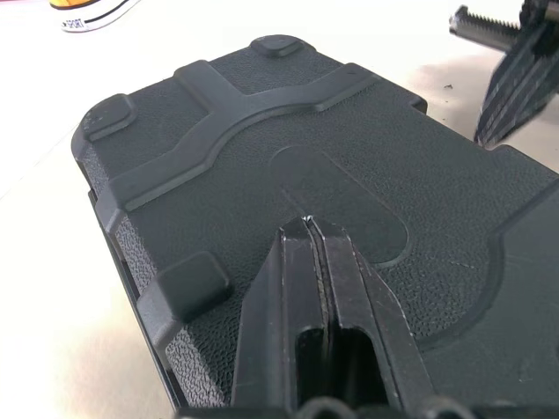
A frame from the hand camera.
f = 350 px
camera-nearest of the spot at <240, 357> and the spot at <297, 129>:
the spot at <240, 357>
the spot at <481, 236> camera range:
10.7 cm
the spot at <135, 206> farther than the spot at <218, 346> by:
2.7 cm
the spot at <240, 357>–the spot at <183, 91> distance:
14.7 cm
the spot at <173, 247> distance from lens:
11.4 cm
